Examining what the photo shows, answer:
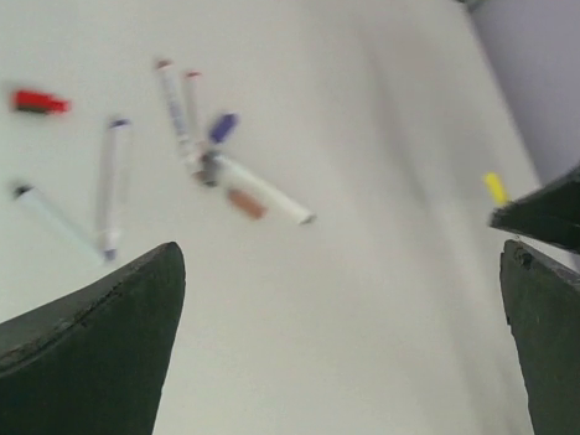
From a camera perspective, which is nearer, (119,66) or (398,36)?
(119,66)

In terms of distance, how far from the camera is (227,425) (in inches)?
15.04

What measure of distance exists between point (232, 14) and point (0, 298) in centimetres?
35.0

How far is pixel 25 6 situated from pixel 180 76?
126mm

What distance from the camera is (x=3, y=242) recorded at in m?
0.352

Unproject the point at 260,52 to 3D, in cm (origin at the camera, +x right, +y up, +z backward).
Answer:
(-2.9, 17.1, -54.9)

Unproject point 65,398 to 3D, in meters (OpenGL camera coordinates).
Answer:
(-0.036, -0.029, -0.092)

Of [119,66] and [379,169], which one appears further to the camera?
[379,169]

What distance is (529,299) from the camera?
0.122 metres

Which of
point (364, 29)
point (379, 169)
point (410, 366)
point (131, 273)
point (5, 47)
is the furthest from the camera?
point (364, 29)

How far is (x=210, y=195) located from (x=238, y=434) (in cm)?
18.4

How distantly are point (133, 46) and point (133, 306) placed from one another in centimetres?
39.6

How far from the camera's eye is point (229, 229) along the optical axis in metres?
0.446

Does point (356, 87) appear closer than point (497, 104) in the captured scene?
Yes

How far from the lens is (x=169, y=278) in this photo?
14.1 cm

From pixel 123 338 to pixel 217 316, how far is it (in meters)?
0.301

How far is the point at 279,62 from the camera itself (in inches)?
22.03

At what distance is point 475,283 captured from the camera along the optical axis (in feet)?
1.954

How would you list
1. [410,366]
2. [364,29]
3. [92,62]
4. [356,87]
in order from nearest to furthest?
1. [92,62]
2. [410,366]
3. [356,87]
4. [364,29]

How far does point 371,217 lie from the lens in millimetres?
543

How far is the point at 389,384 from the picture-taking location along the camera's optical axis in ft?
1.551

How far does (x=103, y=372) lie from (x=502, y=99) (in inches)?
33.09

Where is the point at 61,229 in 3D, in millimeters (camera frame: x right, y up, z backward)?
(-150, -8, -371)
